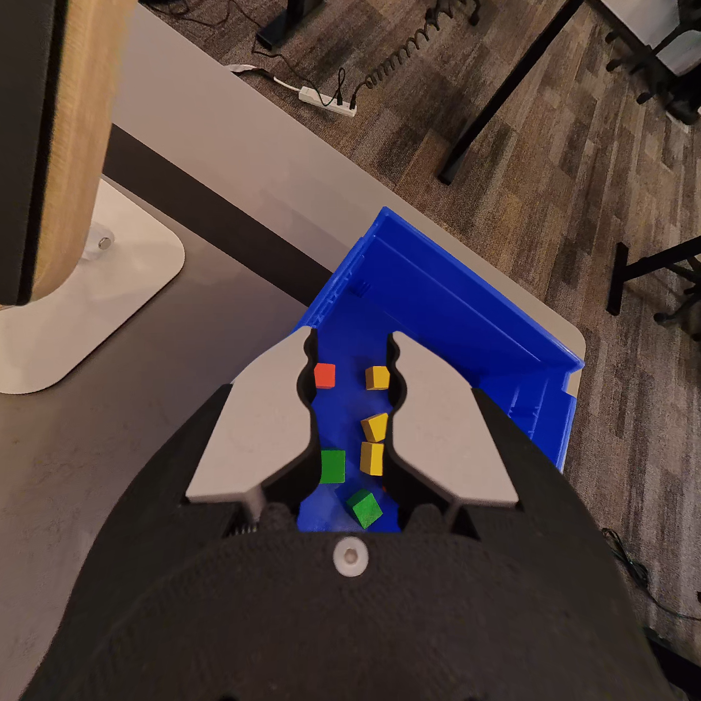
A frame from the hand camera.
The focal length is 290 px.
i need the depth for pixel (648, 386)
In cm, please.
Depth: 172.1cm.

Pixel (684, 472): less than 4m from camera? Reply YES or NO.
YES

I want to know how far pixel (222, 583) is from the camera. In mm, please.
47mm.

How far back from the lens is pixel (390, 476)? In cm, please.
About 7.5cm from the camera.

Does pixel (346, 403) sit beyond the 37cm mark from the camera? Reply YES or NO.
NO

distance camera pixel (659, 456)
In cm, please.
Pixel (659, 456) sits about 161.8cm away.

